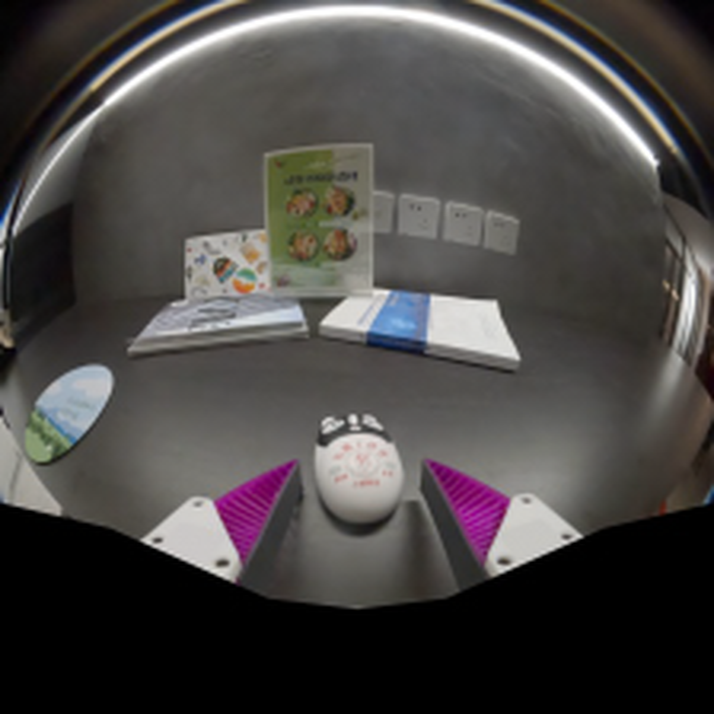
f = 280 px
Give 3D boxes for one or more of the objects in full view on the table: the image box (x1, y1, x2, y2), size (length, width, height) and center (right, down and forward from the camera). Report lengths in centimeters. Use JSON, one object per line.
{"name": "white computer mouse", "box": [316, 414, 405, 523], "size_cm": [7.6, 5.4, 4.4], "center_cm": [0.0, 7.9, 17.9]}

